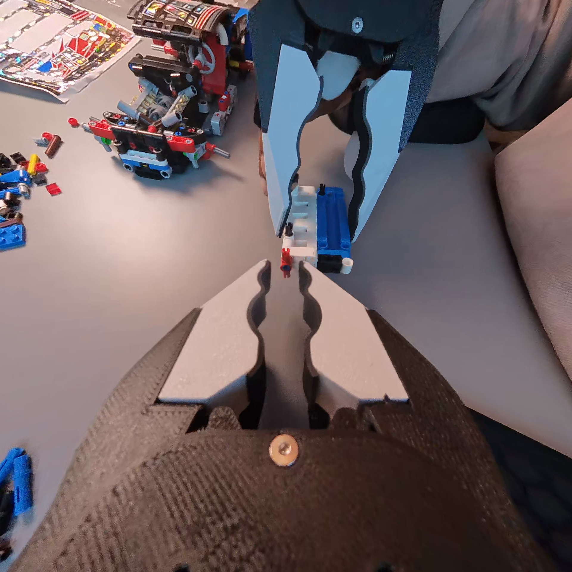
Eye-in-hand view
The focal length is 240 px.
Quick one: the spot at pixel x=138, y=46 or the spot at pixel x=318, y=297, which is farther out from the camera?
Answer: The spot at pixel x=138, y=46
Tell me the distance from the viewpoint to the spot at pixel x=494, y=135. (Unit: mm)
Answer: 299 millimetres
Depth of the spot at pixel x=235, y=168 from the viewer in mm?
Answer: 229 millimetres
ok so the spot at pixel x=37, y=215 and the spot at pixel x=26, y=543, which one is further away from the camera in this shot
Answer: The spot at pixel x=37, y=215
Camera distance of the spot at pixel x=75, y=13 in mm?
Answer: 297 millimetres
